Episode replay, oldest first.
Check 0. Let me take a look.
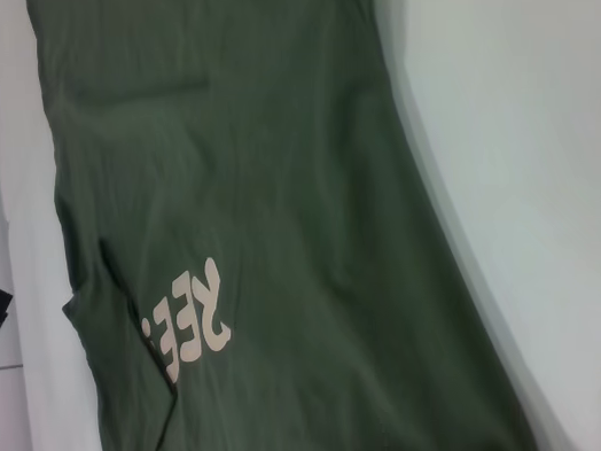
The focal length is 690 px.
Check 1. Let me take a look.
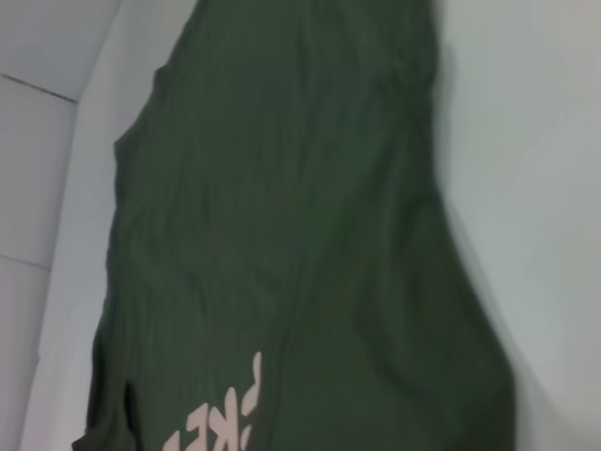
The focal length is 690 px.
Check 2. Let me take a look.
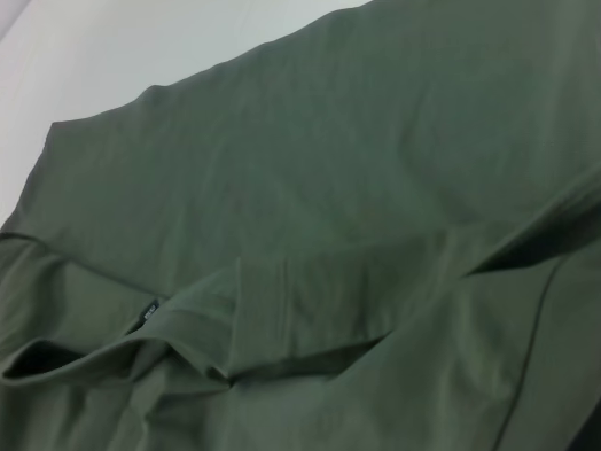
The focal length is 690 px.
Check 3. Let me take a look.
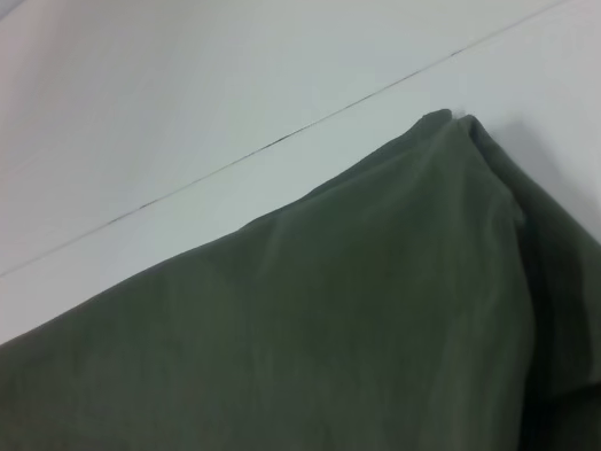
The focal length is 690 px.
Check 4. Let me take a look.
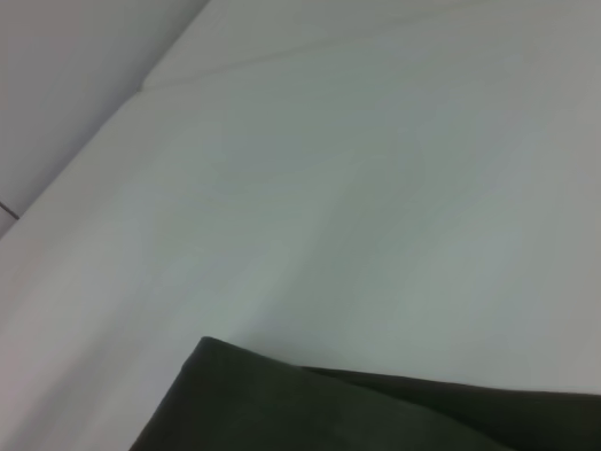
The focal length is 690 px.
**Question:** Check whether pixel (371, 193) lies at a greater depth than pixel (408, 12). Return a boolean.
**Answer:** false

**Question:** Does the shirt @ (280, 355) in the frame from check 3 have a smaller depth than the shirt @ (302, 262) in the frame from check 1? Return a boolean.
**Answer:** true

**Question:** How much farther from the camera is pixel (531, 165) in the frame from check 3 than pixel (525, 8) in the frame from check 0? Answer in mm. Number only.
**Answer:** 70

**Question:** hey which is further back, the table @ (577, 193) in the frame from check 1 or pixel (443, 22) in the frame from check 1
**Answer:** pixel (443, 22) in the frame from check 1

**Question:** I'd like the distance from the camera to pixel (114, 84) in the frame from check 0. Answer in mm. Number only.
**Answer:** 526

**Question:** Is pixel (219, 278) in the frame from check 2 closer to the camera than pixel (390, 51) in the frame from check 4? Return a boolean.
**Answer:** true

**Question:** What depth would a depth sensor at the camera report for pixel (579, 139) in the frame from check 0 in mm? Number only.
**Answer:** 202

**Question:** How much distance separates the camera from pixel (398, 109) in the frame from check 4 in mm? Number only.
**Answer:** 413

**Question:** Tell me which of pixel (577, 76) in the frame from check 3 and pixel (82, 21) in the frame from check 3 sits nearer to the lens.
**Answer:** pixel (577, 76) in the frame from check 3

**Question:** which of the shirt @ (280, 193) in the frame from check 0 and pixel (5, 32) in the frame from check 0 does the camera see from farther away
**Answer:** pixel (5, 32) in the frame from check 0

